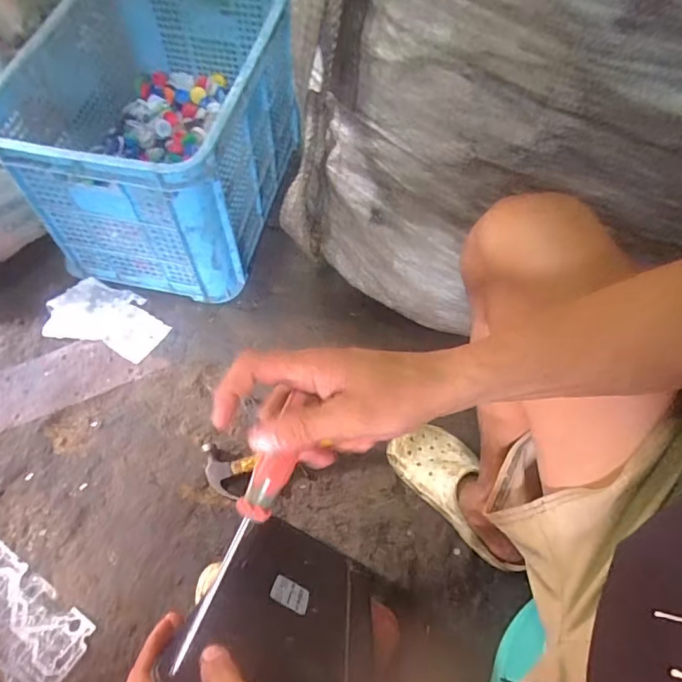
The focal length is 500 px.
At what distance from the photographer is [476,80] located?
48.9cm

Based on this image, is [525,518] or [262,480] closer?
[262,480]

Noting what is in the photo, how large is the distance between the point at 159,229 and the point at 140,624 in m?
0.572

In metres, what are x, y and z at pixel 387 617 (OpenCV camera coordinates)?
(0.059, 0.359, 0.618)

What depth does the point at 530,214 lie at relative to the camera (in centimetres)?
41.3

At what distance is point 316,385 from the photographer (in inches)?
11.91

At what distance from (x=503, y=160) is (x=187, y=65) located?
2.565ft

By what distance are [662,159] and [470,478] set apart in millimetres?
436

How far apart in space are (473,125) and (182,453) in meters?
0.607

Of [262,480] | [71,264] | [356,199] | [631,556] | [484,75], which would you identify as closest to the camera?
[262,480]

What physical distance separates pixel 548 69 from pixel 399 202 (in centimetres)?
27.4

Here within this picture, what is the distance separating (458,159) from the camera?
1.846ft

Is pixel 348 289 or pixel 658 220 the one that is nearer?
pixel 658 220

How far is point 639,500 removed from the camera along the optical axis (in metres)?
0.403

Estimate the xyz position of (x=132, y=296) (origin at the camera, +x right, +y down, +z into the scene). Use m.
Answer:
(-0.386, -0.080, 0.931)

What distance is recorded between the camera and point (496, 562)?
0.672m

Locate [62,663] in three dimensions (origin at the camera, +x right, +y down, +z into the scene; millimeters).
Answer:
(-362, 419, 611)

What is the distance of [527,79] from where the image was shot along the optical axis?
458 millimetres

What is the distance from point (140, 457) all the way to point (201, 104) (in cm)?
72.5

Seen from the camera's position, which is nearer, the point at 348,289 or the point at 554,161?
the point at 554,161

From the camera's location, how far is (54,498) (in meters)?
0.730

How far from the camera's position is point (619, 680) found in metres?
0.311

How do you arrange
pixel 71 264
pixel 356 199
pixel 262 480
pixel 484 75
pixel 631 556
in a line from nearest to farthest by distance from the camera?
pixel 262 480, pixel 631 556, pixel 484 75, pixel 356 199, pixel 71 264
